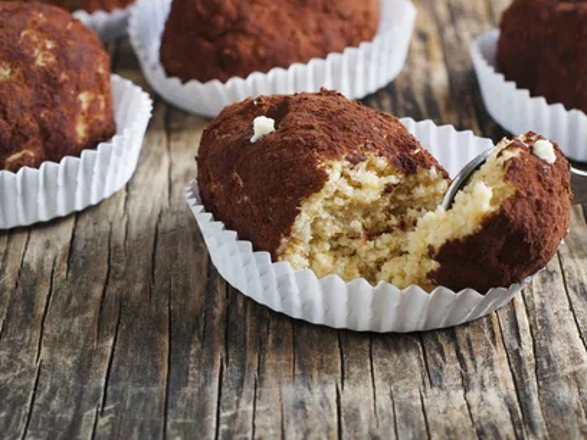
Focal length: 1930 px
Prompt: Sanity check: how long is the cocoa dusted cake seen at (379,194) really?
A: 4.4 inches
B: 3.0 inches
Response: B

